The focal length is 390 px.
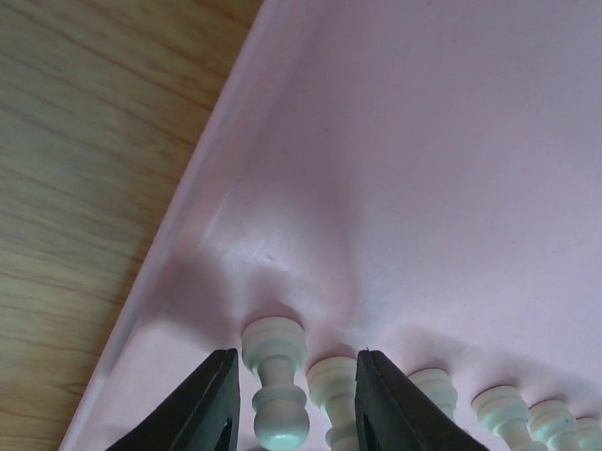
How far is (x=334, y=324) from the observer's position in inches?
3.94

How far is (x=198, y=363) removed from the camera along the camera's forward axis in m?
0.101

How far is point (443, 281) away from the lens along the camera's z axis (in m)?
0.097

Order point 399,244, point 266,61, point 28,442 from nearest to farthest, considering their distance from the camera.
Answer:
point 266,61, point 399,244, point 28,442

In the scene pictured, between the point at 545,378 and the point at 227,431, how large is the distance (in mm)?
107

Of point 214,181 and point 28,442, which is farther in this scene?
point 28,442

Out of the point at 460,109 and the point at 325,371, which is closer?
the point at 460,109

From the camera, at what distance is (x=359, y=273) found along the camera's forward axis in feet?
0.302

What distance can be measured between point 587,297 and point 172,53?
4.75 inches

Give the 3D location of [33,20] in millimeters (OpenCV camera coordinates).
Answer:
(-41, -31, 59)

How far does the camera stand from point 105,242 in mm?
81

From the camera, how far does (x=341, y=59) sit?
0.066 meters

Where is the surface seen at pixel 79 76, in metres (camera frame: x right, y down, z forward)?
(-0.037, -0.025, 0.064)

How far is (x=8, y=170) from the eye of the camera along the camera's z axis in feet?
0.231

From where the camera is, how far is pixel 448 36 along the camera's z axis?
0.218ft

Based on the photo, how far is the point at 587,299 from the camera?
109 millimetres

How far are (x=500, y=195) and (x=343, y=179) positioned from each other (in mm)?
36

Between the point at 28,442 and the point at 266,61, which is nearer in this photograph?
the point at 266,61

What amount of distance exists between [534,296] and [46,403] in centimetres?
13.8

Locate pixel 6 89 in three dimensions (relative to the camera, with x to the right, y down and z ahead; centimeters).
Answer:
(-4.8, -2.2, 6.3)

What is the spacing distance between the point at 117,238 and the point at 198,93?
3.5cm

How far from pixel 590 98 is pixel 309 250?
6.3 centimetres

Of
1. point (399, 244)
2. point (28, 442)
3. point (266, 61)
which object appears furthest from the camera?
point (28, 442)
